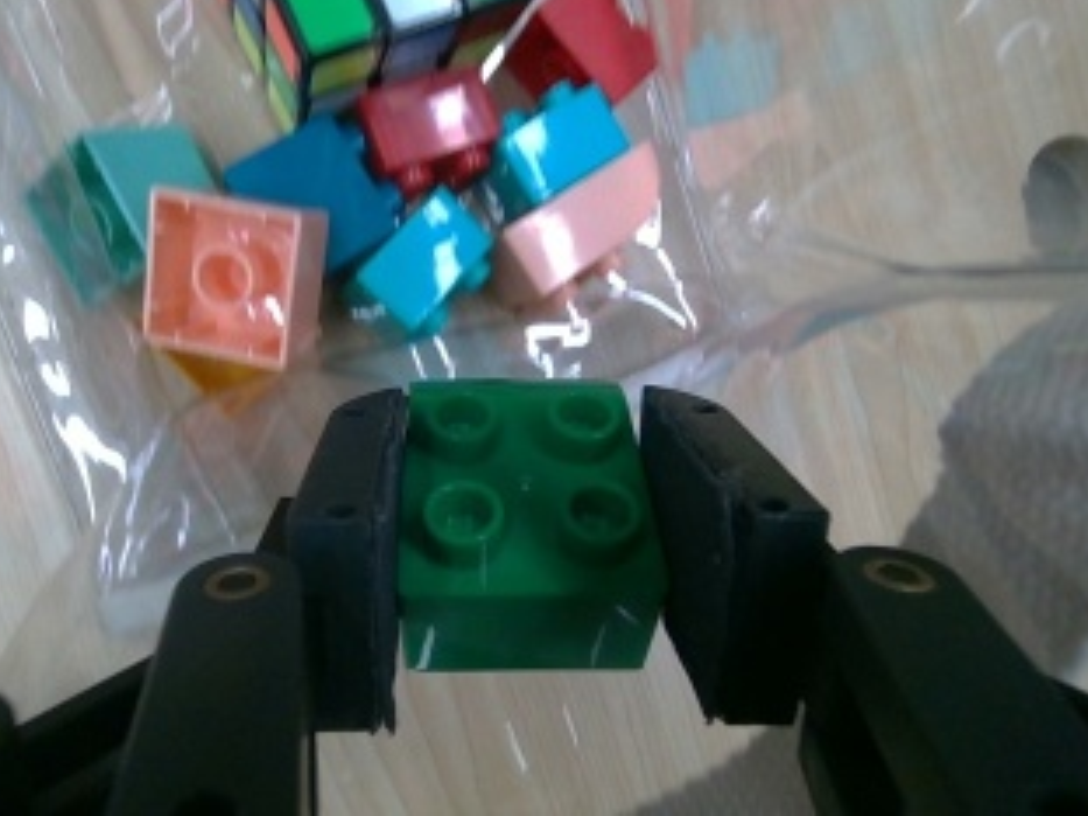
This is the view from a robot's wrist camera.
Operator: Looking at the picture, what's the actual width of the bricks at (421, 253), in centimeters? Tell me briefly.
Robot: Measured across, the bricks at (421, 253) comes to 2.0 cm.
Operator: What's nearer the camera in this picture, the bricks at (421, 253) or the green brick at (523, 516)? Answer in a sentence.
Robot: Measured from the camera, the closer of the bricks at (421, 253) and the green brick at (523, 516) is the green brick.
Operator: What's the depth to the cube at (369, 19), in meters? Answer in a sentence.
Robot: The z-distance from the camera to the cube at (369, 19) is 0.153 m.
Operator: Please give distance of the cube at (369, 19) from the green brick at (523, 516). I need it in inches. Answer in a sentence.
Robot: The actual distance between the cube at (369, 19) and the green brick at (523, 516) is close to 4.4 in.
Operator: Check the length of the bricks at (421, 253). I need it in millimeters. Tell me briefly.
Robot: The length of the bricks at (421, 253) is about 32 mm.
